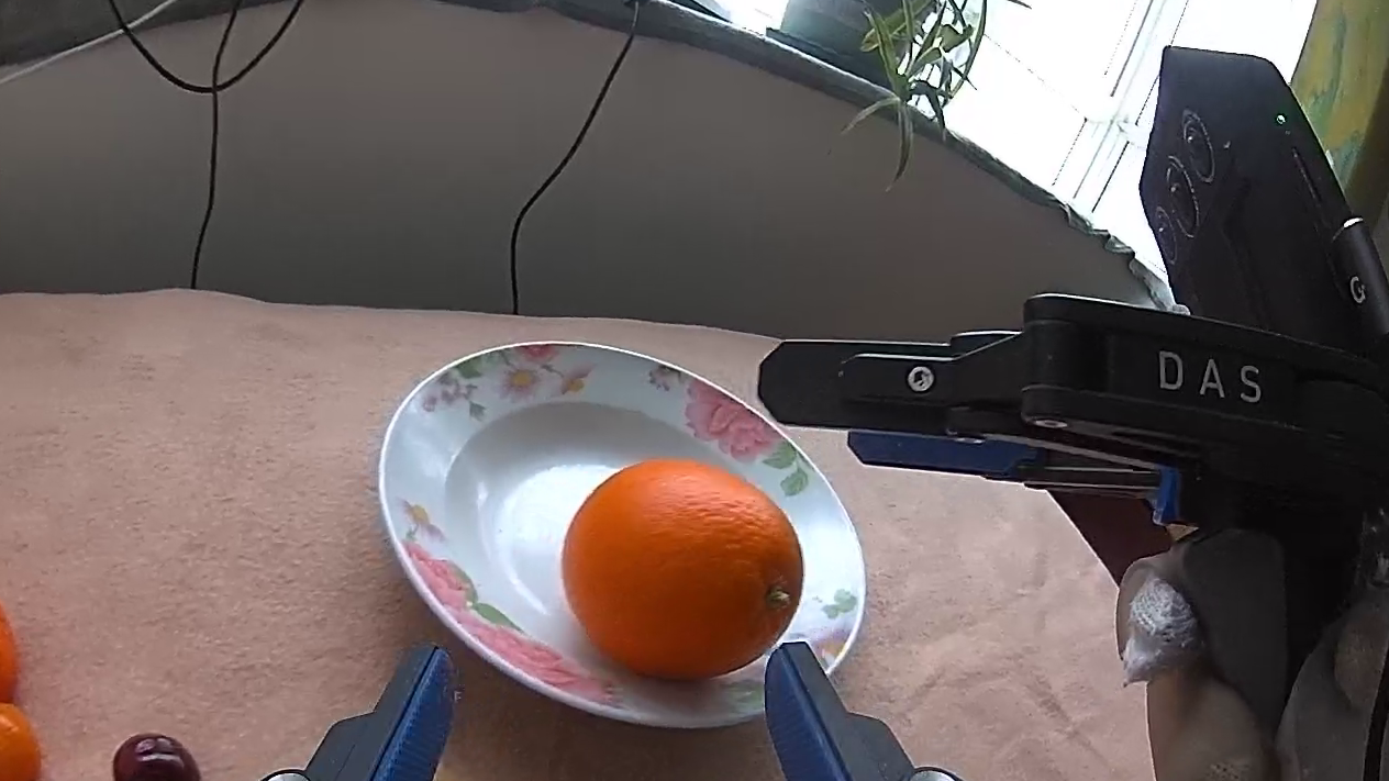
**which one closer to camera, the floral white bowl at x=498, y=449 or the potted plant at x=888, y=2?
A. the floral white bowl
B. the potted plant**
A

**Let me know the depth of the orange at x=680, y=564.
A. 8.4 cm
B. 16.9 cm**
B

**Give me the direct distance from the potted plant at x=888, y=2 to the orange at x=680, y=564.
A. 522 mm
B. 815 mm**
A

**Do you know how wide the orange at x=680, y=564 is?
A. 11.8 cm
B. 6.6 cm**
B

